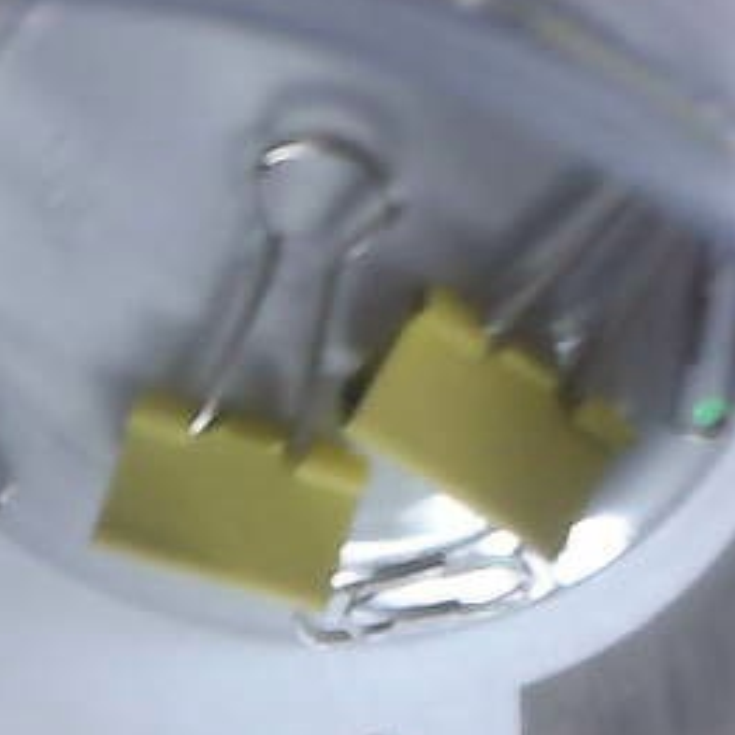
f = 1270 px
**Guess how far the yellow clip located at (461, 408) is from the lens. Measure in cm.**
around 12.1 cm

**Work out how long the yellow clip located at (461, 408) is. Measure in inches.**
around 1.0 in

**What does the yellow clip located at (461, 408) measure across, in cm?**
around 1.5 cm

